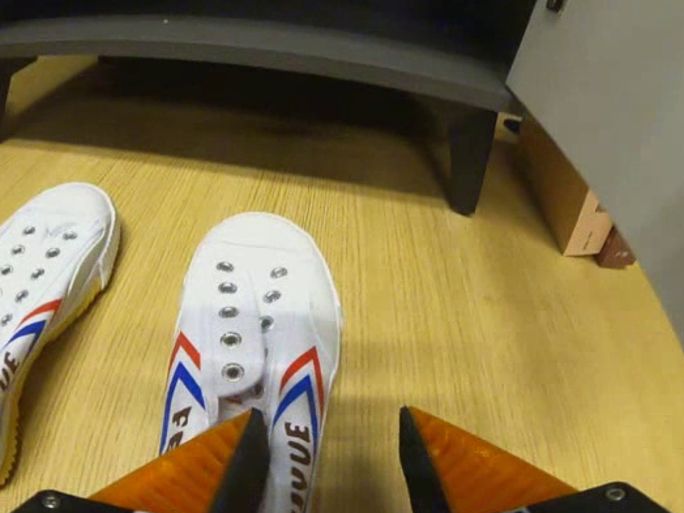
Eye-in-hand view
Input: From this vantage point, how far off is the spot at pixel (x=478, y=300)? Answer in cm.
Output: 27.8cm
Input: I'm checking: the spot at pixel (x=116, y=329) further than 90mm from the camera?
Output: yes
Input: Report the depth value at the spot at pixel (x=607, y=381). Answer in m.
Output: 0.241m
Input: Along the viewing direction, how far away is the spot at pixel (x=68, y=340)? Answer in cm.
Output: 18.9cm
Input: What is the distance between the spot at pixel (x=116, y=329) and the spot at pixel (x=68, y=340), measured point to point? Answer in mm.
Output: 30mm
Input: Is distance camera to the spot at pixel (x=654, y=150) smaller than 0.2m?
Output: yes
